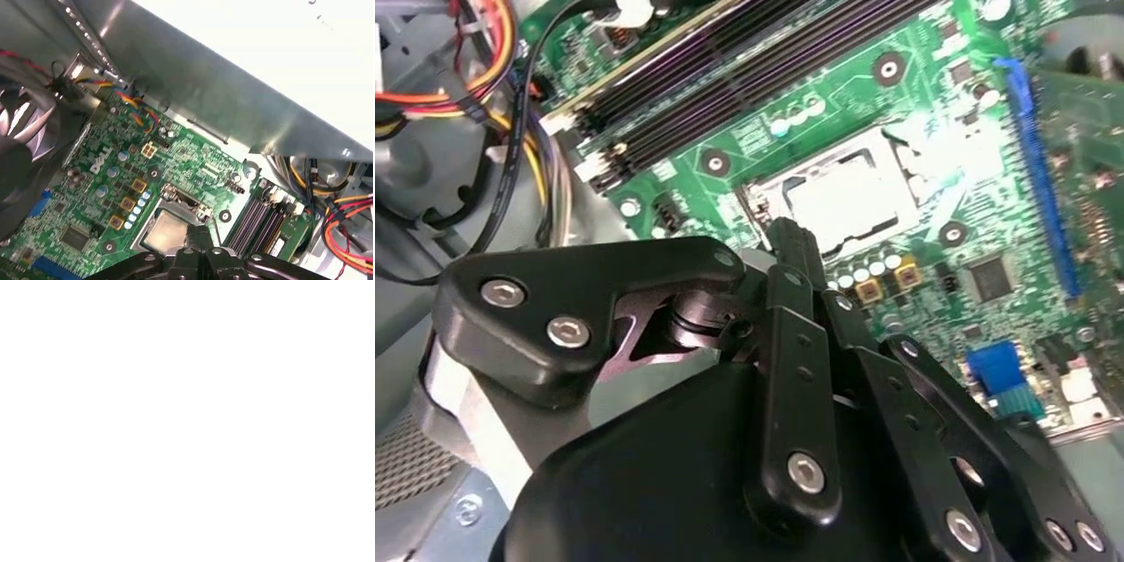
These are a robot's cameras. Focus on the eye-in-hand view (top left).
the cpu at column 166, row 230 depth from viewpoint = 20.1 centimetres.
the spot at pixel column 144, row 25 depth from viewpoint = 8.0 centimetres.
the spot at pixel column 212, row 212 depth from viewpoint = 20.8 centimetres.
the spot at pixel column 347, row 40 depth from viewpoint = 7.1 centimetres.
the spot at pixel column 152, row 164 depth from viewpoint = 20.8 centimetres.
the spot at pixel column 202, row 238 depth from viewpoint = 13.4 centimetres.
